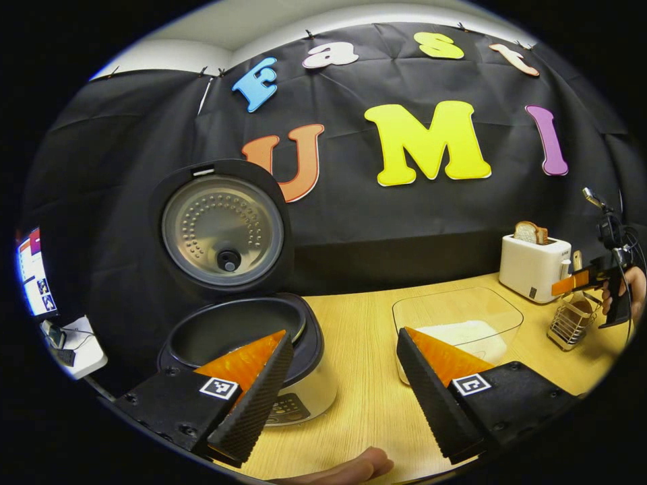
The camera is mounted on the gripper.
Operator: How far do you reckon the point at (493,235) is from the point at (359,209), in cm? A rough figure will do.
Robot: 40
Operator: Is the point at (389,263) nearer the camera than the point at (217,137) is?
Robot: Yes.
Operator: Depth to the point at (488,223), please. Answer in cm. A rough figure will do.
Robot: 45
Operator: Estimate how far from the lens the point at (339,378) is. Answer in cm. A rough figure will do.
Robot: 28
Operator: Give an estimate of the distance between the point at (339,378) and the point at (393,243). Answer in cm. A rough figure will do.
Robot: 40
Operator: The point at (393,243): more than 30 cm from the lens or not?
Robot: Yes.
